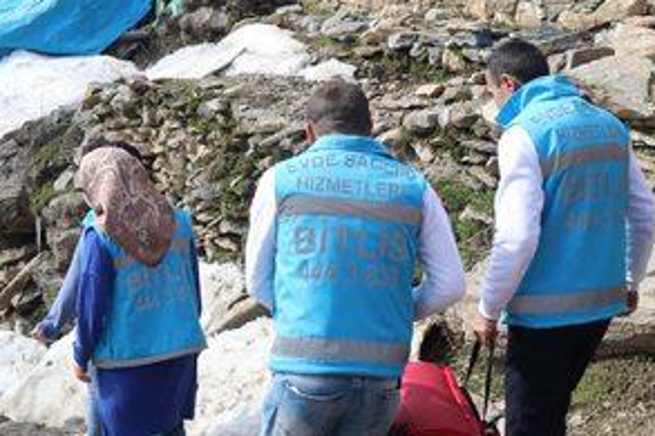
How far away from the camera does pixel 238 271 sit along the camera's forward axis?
7322 millimetres

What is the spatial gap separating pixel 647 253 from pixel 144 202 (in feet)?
5.74

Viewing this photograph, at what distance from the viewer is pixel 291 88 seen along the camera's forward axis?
8895mm

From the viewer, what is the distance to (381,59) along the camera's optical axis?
8827 mm

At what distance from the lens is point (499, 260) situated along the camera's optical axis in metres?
3.33

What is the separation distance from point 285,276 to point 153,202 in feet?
4.02

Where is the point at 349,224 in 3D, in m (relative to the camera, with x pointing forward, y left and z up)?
(3.16, -0.06, -0.02)

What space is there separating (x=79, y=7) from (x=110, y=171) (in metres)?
9.41

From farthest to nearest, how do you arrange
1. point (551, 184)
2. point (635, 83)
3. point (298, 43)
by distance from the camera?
point (298, 43), point (635, 83), point (551, 184)

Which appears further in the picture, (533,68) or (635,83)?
(635,83)

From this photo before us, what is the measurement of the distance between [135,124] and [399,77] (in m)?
2.28

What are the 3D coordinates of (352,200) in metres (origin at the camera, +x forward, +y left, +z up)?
(3.17, -0.06, 0.05)

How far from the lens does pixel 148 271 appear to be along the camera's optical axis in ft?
13.9

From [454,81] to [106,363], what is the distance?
13.0ft

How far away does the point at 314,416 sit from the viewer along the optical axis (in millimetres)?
3157

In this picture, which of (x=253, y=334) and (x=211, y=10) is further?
(x=211, y=10)

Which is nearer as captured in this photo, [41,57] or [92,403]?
[92,403]

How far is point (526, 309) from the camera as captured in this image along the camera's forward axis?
341 cm

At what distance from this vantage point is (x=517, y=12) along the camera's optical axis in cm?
938

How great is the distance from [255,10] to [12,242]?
3.84 meters

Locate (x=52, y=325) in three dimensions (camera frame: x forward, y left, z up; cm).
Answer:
(476, 115, -45)

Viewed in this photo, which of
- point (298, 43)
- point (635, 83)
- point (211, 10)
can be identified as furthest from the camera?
point (211, 10)

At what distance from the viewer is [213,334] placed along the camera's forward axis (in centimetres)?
657
